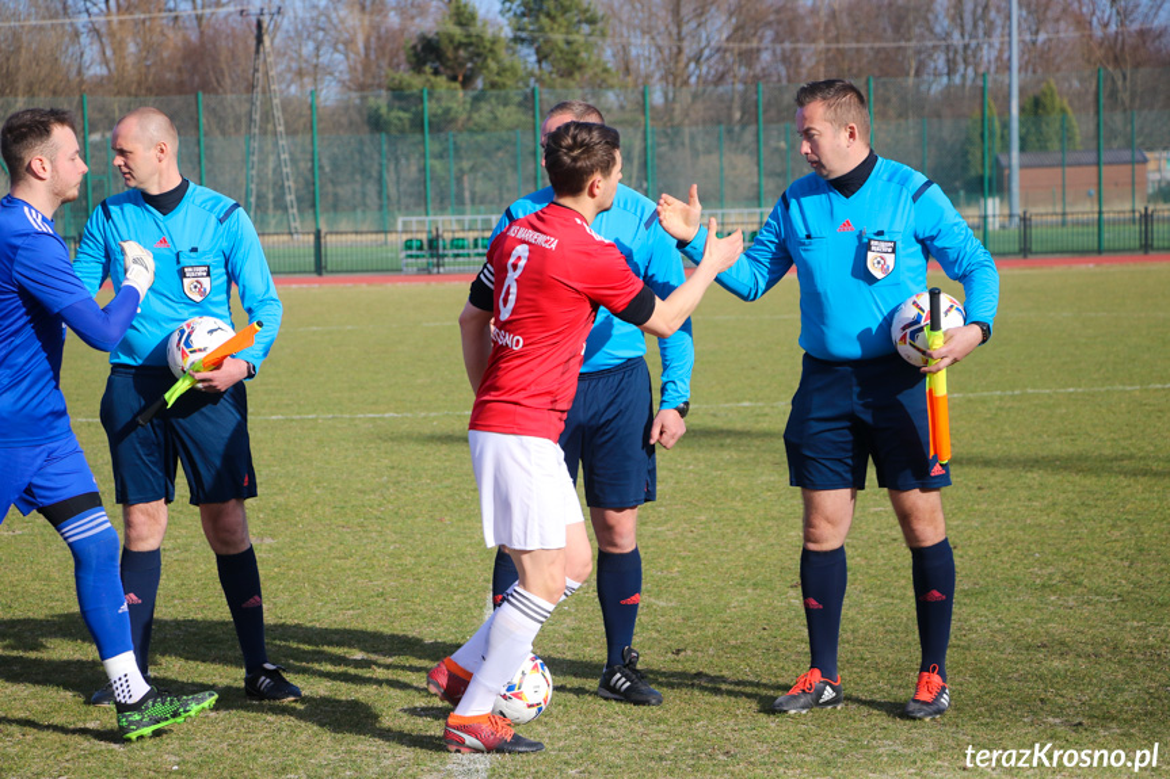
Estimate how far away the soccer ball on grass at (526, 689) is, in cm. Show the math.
Edge pixels: (542, 660), (497, 714)
Actual span: about 23.7 cm
Span in pixels = sqrt((542 - 497)^2 + (714 - 660)^2) = 70 px
Focal length: about 2380 px
Distance from the camera = focal length * actual span / span in pixels = 2380 * 23.7 / 70 = 805.8 cm
